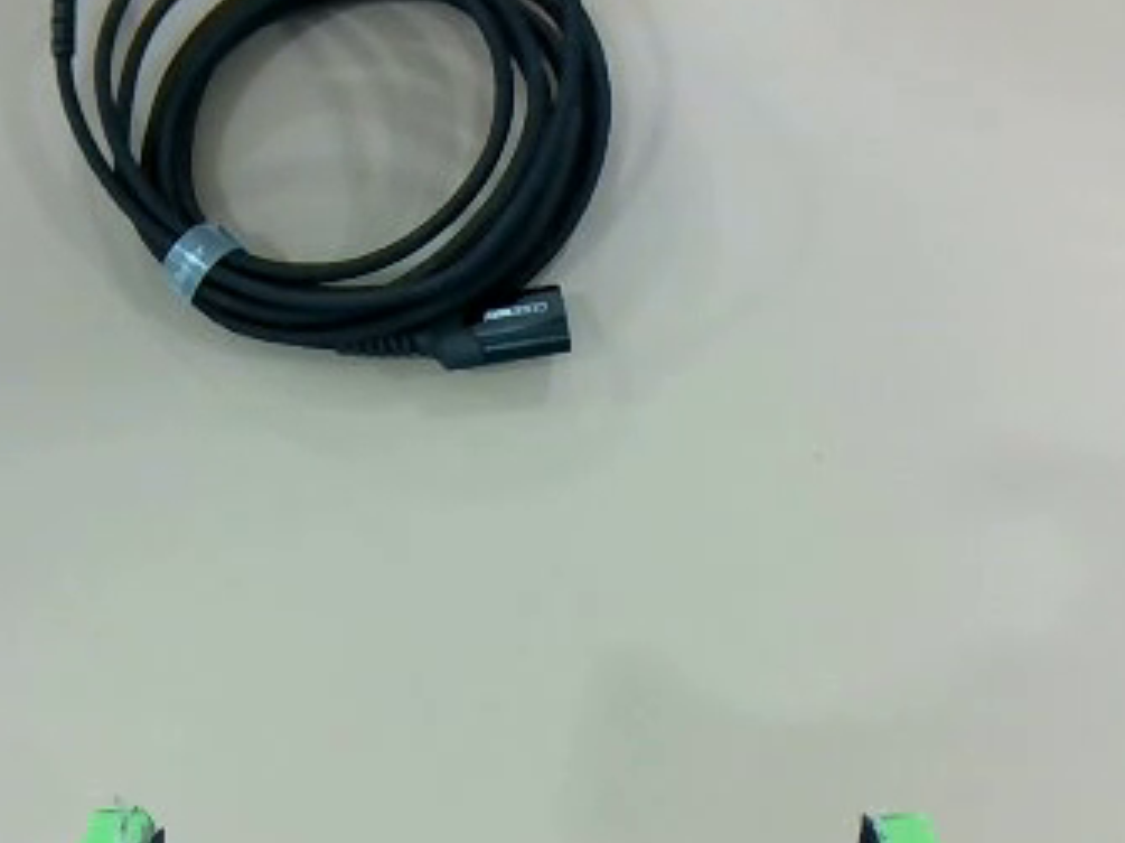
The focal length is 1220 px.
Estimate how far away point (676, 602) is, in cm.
29.7
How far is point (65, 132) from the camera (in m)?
0.299
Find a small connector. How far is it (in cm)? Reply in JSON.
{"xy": [525, 327], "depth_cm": 28.1}
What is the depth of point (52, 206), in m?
0.297
